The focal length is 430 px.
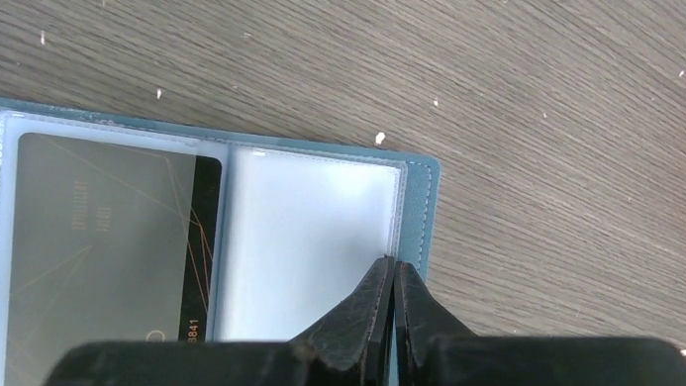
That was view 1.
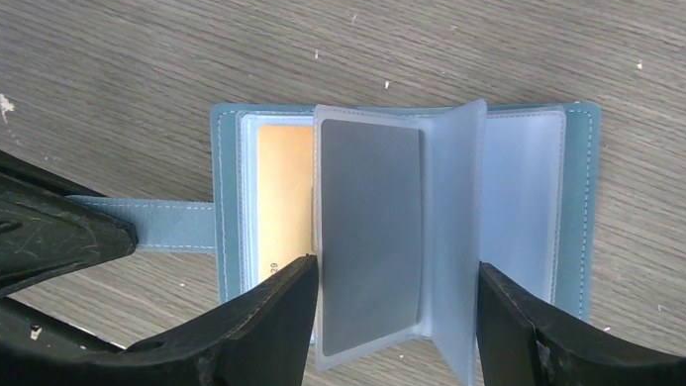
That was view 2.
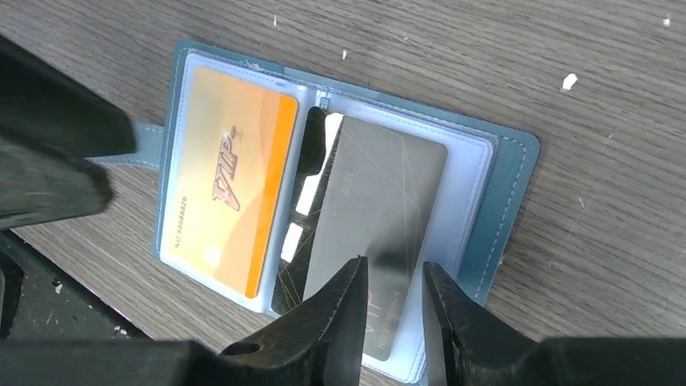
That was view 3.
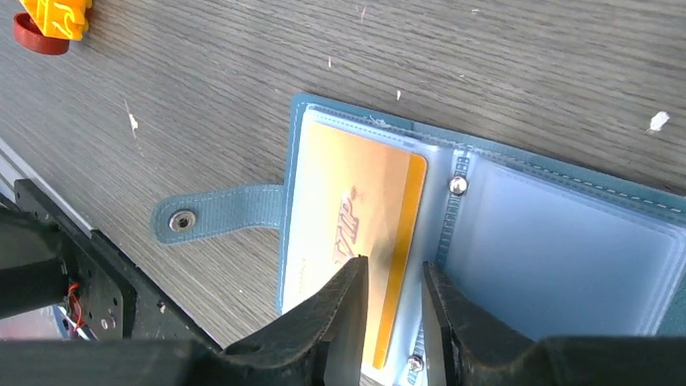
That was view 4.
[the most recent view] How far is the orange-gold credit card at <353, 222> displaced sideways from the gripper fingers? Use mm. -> 14 millimeters to the left to line up with the orange-gold credit card at <353, 222>.
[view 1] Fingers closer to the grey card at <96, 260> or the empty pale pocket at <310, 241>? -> The nearer one: the empty pale pocket.
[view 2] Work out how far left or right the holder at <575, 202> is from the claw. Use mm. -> Close to 74 millimeters to the right.
